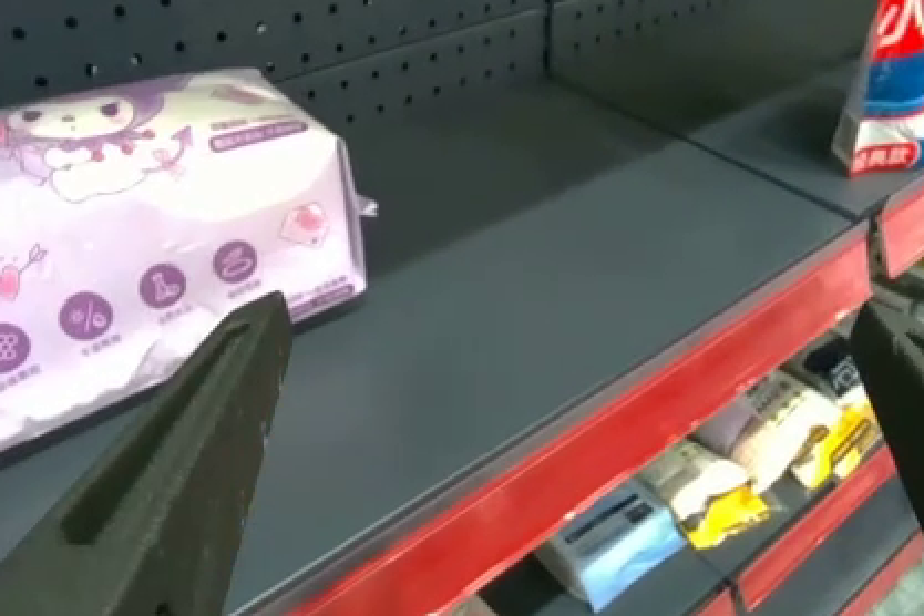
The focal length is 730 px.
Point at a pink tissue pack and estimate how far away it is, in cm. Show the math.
Pixel: (47, 235)
Edge pixels: (7, 110), (129, 392)
Size in the image = √((129 − 7)² + (392 − 110)²) = 307 px
Physical size ≈ 12.2 cm
Depth = focal length × physical size / size in the image = 730 × 12.2 / 307 = 29.0 cm
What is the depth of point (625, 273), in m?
0.40
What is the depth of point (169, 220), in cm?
29.9
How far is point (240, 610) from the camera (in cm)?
26.0
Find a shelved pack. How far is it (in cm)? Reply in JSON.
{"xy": [900, 109], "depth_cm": 44.4}
